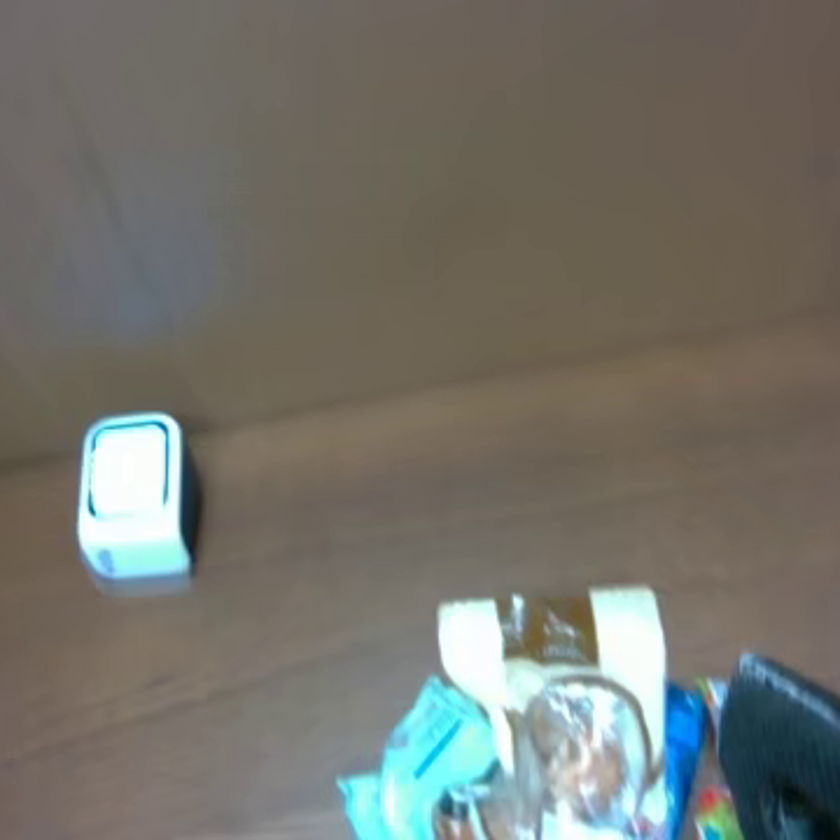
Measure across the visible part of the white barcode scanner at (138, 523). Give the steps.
True size ≈ 14.8 cm
Edges: (138, 414), (138, 582)
Apparent size = 582 - 414 = 168 px
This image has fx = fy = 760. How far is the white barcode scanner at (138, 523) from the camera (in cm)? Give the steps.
Depth = focal length * true size / apparent size = 760 * 14.8 / 168 = 67.0 cm
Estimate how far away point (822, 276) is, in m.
0.711
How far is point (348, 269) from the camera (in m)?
0.658
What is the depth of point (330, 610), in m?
0.622
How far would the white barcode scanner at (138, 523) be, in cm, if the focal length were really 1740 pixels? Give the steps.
Depth = focal length * true size / apparent size = 1740 * 14.8 / 168 = 153.3 cm
